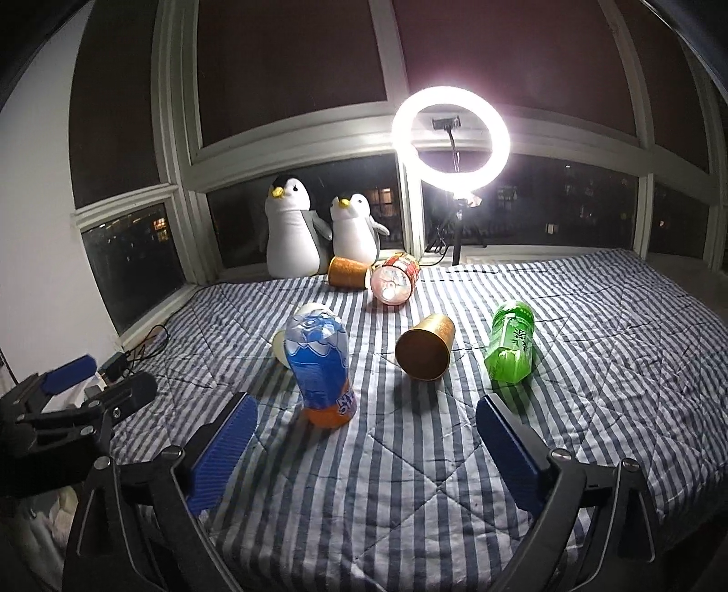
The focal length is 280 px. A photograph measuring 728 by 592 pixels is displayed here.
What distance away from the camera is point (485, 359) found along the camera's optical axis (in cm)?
32.6

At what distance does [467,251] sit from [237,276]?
73.8cm

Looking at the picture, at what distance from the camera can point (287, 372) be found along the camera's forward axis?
0.405 meters

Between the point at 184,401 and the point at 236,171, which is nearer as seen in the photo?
the point at 184,401

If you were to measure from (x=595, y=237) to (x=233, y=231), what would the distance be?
1.260 metres

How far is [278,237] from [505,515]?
2.435 ft

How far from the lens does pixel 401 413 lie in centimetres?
31.5

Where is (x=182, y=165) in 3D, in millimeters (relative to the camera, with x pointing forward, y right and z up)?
(682, -601, 494)

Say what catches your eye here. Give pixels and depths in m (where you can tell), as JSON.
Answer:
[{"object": "blue bottle", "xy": [321, 369], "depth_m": 0.265}, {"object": "white cup", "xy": [280, 344]}]

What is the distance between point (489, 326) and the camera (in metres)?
0.444

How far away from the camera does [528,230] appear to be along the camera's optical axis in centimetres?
74.3

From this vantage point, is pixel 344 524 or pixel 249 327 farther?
pixel 249 327

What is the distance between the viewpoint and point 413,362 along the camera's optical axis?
36.3 cm

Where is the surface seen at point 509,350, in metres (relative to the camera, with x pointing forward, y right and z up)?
(0.302, 0.172, -0.042)

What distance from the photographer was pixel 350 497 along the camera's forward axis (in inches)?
8.94

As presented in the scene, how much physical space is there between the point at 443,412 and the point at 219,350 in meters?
0.406

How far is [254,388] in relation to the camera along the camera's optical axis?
379mm
